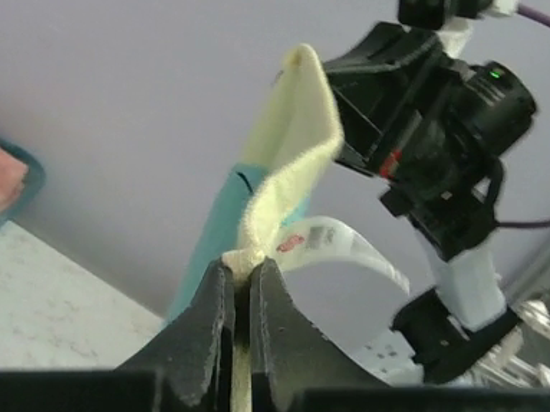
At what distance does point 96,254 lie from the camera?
972mm

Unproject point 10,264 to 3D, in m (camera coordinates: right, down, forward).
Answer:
(-0.397, 0.088, 0.826)

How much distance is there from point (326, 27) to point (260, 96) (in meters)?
0.14

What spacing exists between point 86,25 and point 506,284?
760 millimetres

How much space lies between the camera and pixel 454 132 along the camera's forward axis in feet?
1.34

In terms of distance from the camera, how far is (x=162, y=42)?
0.83 meters

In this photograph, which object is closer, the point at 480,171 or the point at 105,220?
the point at 480,171

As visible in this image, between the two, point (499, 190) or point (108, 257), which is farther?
point (108, 257)

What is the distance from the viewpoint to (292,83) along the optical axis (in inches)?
11.16

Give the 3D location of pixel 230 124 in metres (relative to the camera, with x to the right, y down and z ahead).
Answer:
(-0.069, -0.126, 0.860)

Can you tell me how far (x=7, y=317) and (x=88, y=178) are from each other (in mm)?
279

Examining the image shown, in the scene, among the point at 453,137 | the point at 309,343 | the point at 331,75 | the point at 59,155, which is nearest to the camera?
the point at 309,343

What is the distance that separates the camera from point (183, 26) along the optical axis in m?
0.82

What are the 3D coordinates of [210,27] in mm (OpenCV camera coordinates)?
(-94, -259, 811)

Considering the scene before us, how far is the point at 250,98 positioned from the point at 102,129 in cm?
25.4

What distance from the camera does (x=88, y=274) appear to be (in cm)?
90.3

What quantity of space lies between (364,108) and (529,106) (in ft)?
0.51

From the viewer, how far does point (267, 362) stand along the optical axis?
3.23 inches

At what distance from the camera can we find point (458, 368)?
0.63 metres

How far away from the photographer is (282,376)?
0.248ft

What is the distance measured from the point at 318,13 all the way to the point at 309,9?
0.01 meters

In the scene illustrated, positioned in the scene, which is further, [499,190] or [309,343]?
[499,190]

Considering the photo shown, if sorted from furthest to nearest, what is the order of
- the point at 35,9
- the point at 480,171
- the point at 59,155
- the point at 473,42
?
the point at 59,155 > the point at 35,9 > the point at 473,42 > the point at 480,171
